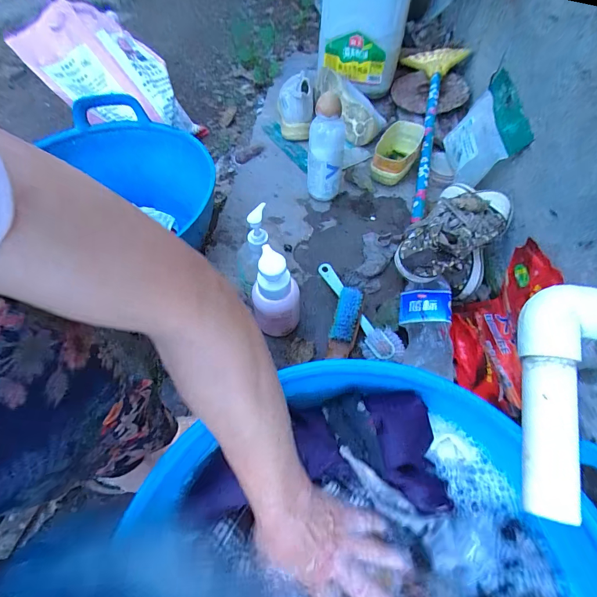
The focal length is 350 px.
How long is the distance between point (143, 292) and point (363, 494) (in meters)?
0.288

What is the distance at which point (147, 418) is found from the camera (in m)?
0.289

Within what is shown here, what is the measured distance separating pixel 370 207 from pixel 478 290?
0.268 metres

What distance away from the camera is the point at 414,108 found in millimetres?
859

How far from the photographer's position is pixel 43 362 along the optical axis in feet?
0.526

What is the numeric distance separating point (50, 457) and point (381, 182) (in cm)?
71.3

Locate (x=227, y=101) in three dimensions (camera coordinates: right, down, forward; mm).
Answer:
(-217, -607, 1074)

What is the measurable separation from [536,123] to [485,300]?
285 millimetres

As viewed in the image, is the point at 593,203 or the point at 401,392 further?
the point at 593,203

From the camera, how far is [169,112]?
0.821 m

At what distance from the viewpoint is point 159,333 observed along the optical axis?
0.661ft

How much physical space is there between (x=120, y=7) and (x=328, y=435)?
6.442 ft

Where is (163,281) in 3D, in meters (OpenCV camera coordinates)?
(-0.076, -0.010, 0.195)

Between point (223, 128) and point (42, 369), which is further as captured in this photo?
point (223, 128)

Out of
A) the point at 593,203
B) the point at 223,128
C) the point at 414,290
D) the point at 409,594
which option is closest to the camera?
the point at 409,594

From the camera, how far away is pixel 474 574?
299 millimetres

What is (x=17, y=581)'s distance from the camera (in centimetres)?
45.6

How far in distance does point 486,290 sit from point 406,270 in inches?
6.70

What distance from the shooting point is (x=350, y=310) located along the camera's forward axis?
0.534 meters

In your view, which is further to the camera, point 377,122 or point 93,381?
point 377,122

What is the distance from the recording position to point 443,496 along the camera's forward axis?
327 millimetres

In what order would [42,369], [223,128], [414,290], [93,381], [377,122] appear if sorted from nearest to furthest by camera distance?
[42,369]
[93,381]
[414,290]
[377,122]
[223,128]

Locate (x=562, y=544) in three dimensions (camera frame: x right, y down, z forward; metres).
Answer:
(0.235, 0.219, 0.311)
